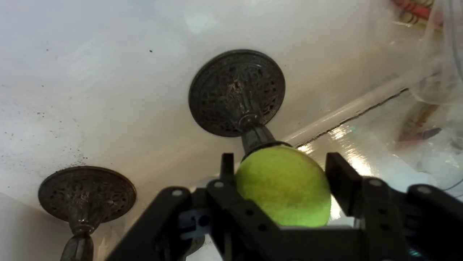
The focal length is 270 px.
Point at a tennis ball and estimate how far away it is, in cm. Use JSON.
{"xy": [282, 180], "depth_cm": 14.1}
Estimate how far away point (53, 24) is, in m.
0.180
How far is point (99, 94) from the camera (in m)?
0.219
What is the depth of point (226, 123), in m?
0.254
